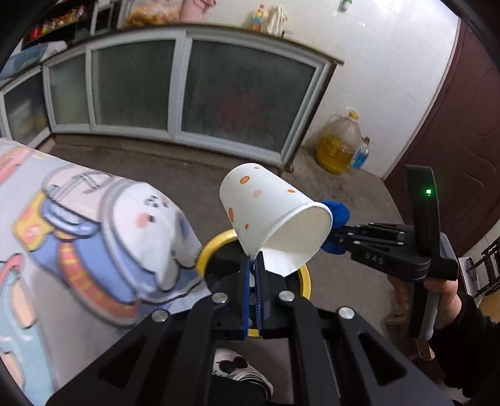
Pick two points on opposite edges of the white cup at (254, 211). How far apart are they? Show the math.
Physical size ≈ 10.3 cm
Opposite edges: (219, 189), (317, 251)
Size in the image = √((317 - 219)² + (251 - 189)²) = 116 px
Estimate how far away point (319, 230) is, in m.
0.151
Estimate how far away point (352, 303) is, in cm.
71.9
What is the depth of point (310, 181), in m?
1.191
